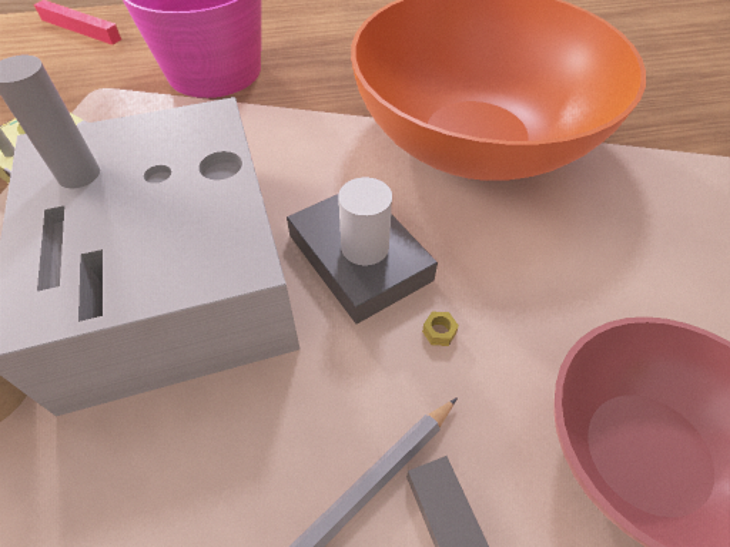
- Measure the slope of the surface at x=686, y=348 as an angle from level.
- Approx. 67 degrees.
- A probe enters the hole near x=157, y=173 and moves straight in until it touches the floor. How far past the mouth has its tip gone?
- Approx. 5 mm.
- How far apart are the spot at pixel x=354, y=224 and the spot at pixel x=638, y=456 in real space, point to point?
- Approx. 169 mm.
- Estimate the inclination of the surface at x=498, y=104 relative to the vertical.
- Approx. 83 degrees.
